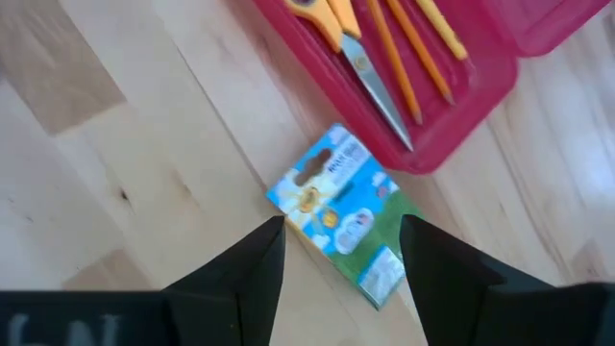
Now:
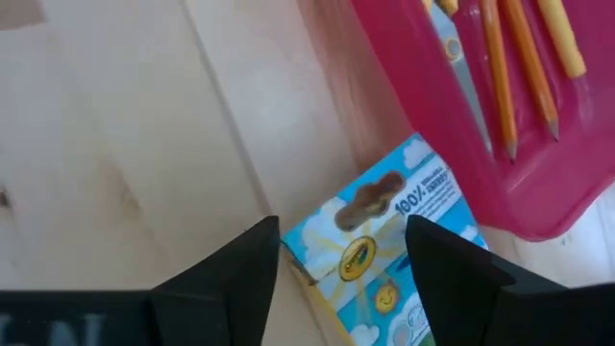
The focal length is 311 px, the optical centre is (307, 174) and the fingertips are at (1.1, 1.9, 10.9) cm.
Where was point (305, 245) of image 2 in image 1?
[278, 196]
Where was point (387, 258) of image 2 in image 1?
[326, 197]
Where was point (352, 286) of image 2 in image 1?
[308, 215]
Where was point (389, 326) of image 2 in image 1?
[335, 234]
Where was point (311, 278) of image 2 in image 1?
[284, 213]
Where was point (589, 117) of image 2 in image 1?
[475, 86]
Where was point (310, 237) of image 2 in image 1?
[281, 192]
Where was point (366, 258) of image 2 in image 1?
[313, 199]
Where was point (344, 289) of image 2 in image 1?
[304, 217]
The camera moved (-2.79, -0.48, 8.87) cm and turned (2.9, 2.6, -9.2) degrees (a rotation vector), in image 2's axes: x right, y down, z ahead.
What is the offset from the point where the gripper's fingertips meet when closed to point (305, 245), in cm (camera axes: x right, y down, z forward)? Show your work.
Same point in image 1: (278, 196)
Lens distortion: small
Corrected for the turn = (278, 196) rotated by (-2.9, -2.6, 9.2) degrees = (259, 206)
Disparity in x = 259 - 305 = -46 px
Pixels from centre = 259 - 307 = -48 px
Depth = (focal length * move right - pixels from centre * move ahead) / disparity = (311 * (-2.79) - (-48) * 8.87) / (-46) = (-867.69 - (-425.76)) / (-46) = -441.93 / (-46) = 9.6 cm
Right of the camera = (x - centre x) * depth / focal length = (305 - 307) * 9.6 / 311 = -0.1 cm
Down from the camera = (y - centre y) * depth / focal length = (245 - 174) * 9.6 / 311 = 2.2 cm
From the fingertips = (right, down, depth) - fingertips = (-0.1, 2.2, 9.6) - (1.1, 1.9, 10.9) = (-1.2, 0.3, -1.3) cm
Would closing now pinch that exact spot? yes
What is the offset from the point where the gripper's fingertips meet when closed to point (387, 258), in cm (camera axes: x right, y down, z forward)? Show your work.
Same point in image 1: (326, 197)
Lens distortion: small
Corrected for the turn = (326, 197) rotated by (-2.9, -2.6, 9.2) degrees = (307, 214)
Disparity in x = 307 - 387 = -80 px
Pixels from centre = 307 - 307 = 0 px
Depth = (focal length * move right - pixels from centre * move ahead) / disparity = (311 * (-2.79) - 0 * 8.87) / (-80) = (-867.69 - 0) / (-80) = -867.69 / (-80) = 10.8 cm
Right of the camera = (x - centre x) * depth / focal length = (387 - 307) * 10.8 / 311 = 2.8 cm
Down from the camera = (y - centre y) * depth / focal length = (258 - 174) * 10.8 / 311 = 2.9 cm
From the fingertips = (right, down, depth) - fingertips = (2.8, 2.9, 10.8) - (1.1, 1.9, 10.9) = (1.7, 1.0, -0.1) cm
Would closing now pinch that exact spot? yes
